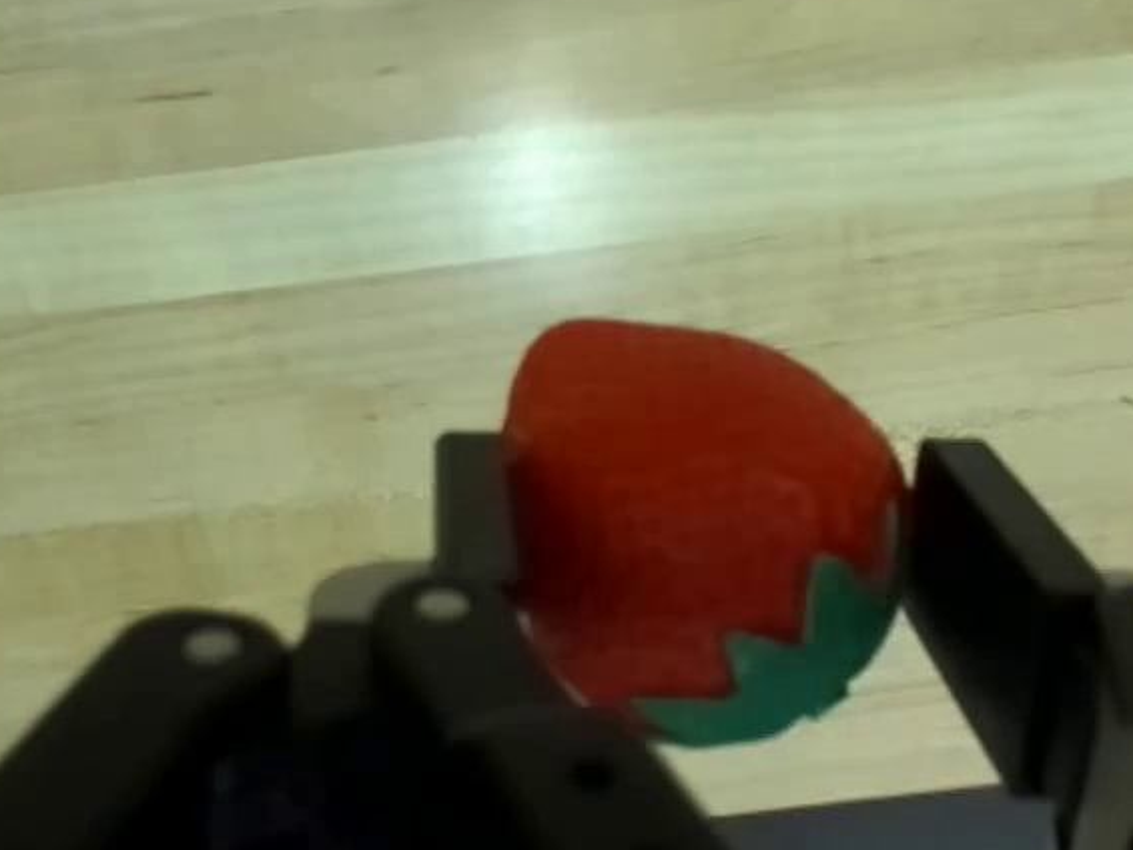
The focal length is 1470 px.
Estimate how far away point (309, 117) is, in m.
0.26
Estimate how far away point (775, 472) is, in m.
0.15
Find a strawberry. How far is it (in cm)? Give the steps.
Pixel: (662, 534)
Opposite edges: (676, 745), (717, 334)
Apparent size = sqrt((717 - 676)^2 + (745 - 334)^2) = 413 px
True size: about 4.4 cm
Depth = focal length * true size / apparent size = 1470 * 4.4 / 413 = 15.7 cm
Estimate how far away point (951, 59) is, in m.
0.26
